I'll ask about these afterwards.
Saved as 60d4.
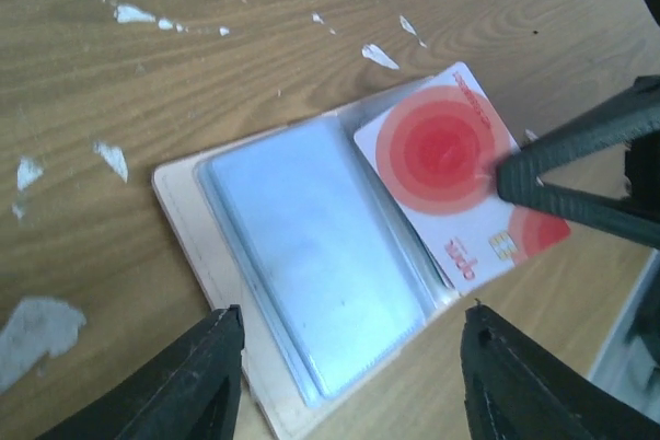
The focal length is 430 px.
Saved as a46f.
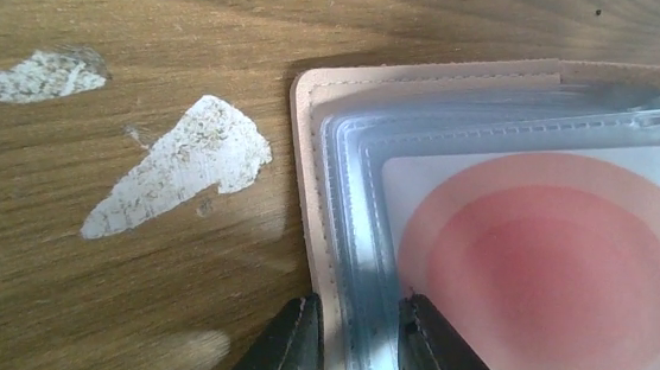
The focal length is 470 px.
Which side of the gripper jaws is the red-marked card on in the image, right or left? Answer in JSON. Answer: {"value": "right"}
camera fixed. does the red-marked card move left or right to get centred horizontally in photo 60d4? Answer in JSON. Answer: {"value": "left"}
